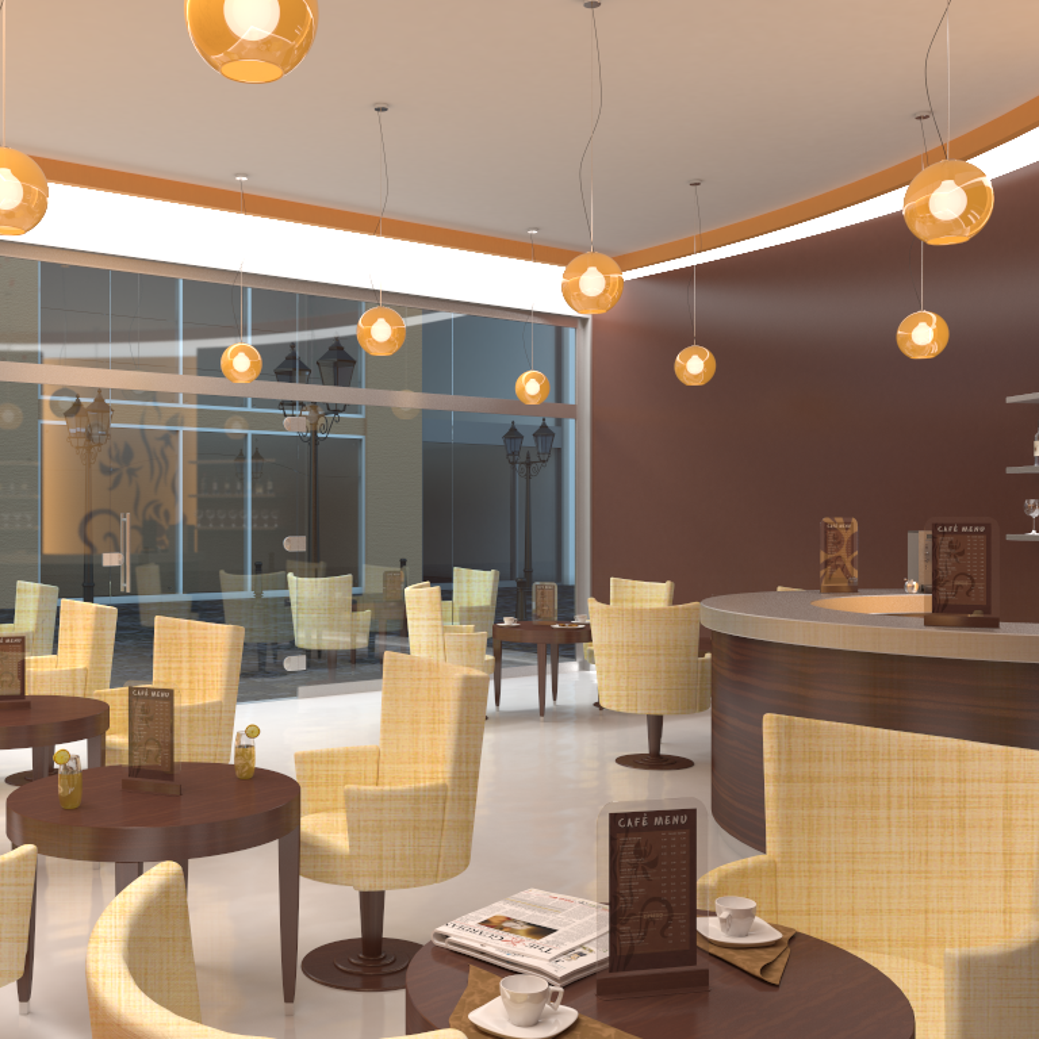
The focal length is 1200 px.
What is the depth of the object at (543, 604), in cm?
935.5
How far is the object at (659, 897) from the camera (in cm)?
209.8
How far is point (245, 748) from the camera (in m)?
3.793
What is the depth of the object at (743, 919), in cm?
235.2
